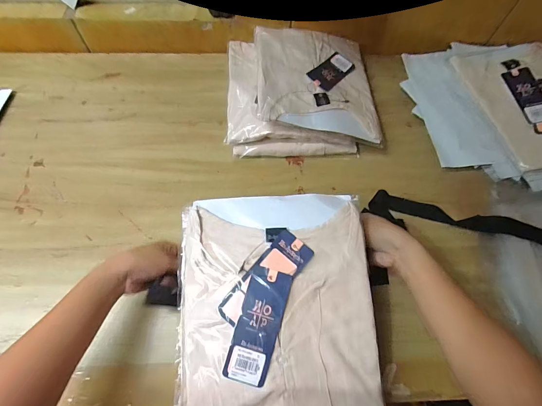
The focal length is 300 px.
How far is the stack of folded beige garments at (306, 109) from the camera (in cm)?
53.4
